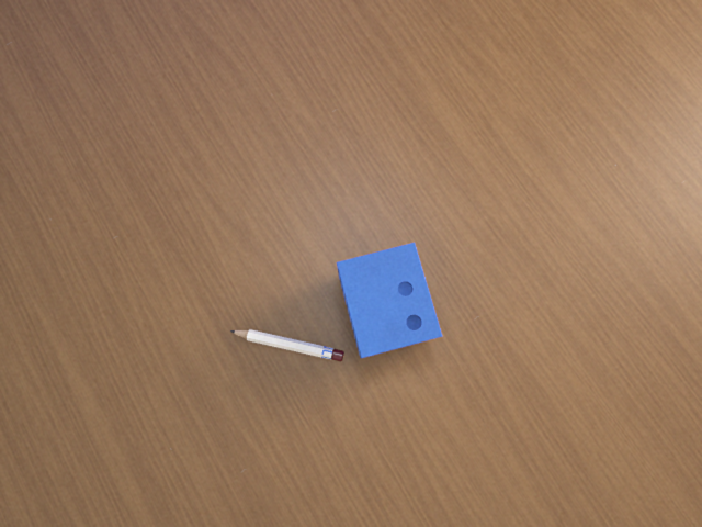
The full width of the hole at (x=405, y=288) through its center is 10 millimetres.
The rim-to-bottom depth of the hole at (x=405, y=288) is 4 millimetres.
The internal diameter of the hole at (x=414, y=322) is 10 millimetres.
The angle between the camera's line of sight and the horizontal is 79 degrees.
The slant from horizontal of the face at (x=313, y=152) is 0 degrees.
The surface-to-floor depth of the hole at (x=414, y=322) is 5 millimetres.
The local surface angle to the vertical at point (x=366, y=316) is 90 degrees.
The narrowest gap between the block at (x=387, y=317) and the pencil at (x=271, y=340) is 10 millimetres.
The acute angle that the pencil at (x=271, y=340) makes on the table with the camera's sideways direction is 12 degrees.
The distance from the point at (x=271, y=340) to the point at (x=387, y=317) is 95 millimetres.
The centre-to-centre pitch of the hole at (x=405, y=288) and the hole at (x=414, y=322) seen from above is 23 millimetres.
